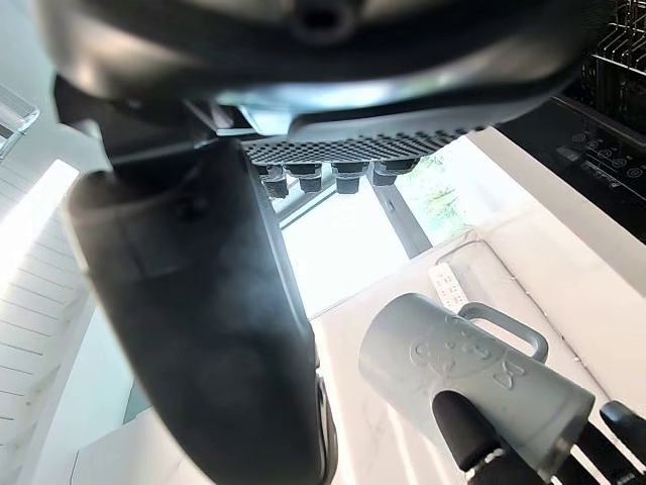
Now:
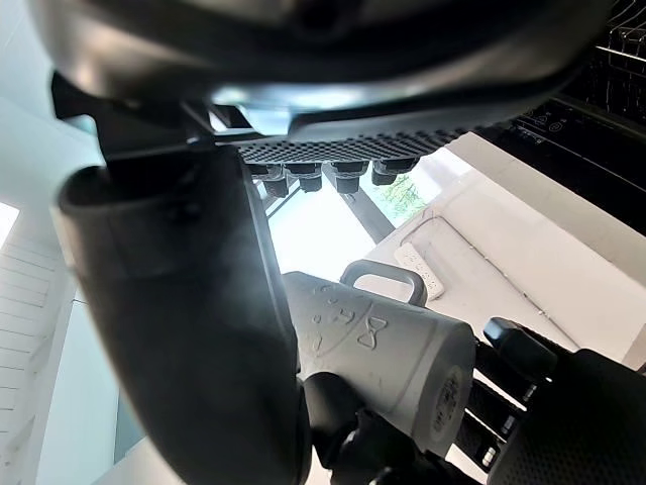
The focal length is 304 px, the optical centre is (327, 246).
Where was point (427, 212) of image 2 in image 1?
[470, 234]
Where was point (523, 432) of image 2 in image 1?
out of view
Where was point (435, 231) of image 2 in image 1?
[476, 256]
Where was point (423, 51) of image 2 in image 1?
on the gripper
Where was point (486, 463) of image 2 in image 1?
out of view
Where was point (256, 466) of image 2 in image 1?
on the gripper
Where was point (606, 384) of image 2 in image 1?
out of view
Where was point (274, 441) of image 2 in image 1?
on the gripper
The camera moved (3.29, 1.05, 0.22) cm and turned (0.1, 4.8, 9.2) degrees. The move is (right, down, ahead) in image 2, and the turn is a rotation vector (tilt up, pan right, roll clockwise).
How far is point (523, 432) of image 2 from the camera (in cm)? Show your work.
In image 1: out of view, so can't triangulate
Depth by eye ≈ 14.3 cm
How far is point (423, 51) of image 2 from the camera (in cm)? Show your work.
In image 1: it moves with the camera, so can't triangulate
Depth by eye ≈ 4.2 cm
